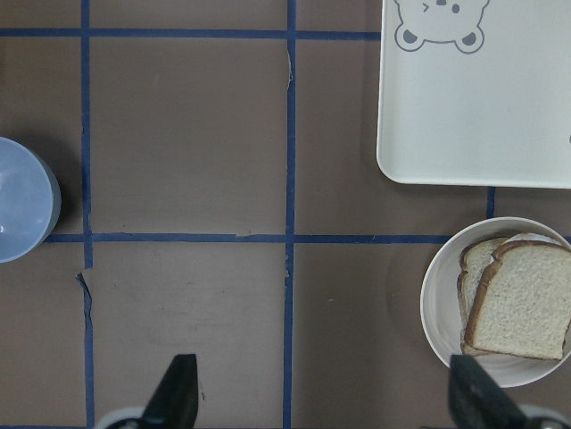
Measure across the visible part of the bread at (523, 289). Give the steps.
True size ≈ 13.5 cm
Endpoints: (512, 354), (533, 240)
Apparent size = √((533 − 512)² + (354 − 240)²) = 116 px
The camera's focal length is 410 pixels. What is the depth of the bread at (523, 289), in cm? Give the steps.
Distance from the camera = focal length × true size ÷ apparent size = 410 × 13.5 ÷ 116 = 47.7 cm
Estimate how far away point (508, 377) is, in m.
0.490
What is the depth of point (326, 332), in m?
0.500
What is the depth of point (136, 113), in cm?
48.5
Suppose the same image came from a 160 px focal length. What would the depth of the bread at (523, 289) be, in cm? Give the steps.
Distance from the camera = focal length × true size ÷ apparent size = 160 × 13.5 ÷ 116 = 18.6 cm
